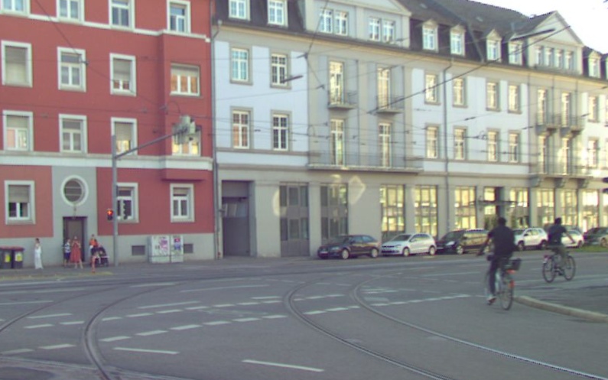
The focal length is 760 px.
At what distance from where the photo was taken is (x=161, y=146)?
41237mm

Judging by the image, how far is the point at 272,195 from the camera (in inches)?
1841

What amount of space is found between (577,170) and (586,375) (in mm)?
63045

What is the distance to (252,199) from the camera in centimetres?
4600

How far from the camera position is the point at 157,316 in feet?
40.9

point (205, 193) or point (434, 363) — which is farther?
point (205, 193)

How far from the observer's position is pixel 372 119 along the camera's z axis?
53.0m

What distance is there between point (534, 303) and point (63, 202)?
27.4m

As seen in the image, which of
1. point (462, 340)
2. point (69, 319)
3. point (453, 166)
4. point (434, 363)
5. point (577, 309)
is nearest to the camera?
point (434, 363)

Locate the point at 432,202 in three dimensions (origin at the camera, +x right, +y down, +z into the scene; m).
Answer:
(8.75, 0.94, 56.81)

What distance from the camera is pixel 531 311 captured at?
13.6 meters

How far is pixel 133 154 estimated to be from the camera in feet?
132

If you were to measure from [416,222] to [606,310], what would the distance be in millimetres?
41814

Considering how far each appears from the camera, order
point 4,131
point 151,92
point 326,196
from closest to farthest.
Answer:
1. point 4,131
2. point 151,92
3. point 326,196

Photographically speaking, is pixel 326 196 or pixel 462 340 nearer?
pixel 462 340

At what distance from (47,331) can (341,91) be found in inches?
1653

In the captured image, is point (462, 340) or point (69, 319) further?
point (69, 319)

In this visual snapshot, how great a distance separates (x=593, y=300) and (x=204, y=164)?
30028 millimetres

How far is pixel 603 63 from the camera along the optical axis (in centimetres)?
7220

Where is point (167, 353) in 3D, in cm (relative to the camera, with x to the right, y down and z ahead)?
(-159, 185, 871)

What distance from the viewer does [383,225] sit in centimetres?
5348

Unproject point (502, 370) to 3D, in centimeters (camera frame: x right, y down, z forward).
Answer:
(188, 172, 786)

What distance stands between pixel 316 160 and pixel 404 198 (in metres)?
8.44
